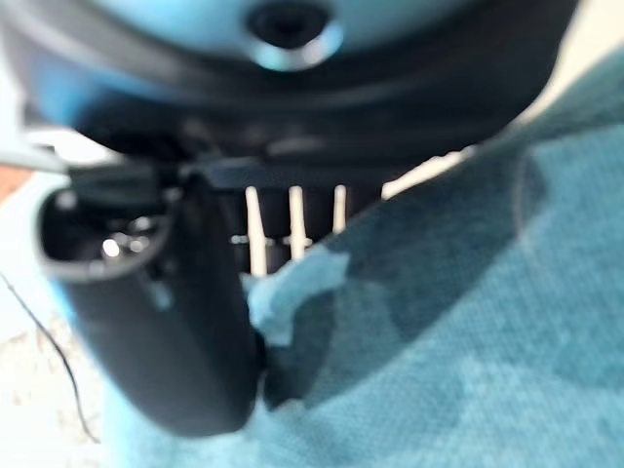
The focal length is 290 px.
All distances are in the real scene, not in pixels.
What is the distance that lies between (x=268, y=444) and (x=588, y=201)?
101 mm

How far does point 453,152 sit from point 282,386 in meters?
0.075

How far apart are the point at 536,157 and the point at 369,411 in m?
0.078

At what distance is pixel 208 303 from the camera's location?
2.38 inches

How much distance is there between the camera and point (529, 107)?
5.4cm

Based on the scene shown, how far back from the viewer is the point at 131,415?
0.089 meters

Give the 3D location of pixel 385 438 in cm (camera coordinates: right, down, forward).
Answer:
(1.9, 4.9, 7.4)

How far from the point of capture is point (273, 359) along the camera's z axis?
0.087 m

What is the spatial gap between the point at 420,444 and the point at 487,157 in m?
0.071

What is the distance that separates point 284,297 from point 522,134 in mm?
76

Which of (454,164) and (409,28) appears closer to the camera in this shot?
(409,28)

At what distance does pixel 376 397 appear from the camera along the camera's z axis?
7.6 cm

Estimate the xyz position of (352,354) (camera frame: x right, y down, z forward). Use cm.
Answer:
(1.1, 3.0, 7.9)

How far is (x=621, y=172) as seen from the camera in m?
0.060

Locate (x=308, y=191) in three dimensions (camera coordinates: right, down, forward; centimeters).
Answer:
(-0.1, -1.9, 10.6)

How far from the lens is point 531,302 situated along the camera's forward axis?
6.4 cm

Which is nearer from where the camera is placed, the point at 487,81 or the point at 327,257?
the point at 487,81

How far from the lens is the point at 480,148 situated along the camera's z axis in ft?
0.242

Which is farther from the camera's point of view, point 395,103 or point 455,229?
point 455,229

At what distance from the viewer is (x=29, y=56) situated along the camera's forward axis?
0.041 m

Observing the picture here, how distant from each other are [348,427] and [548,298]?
2.37 inches
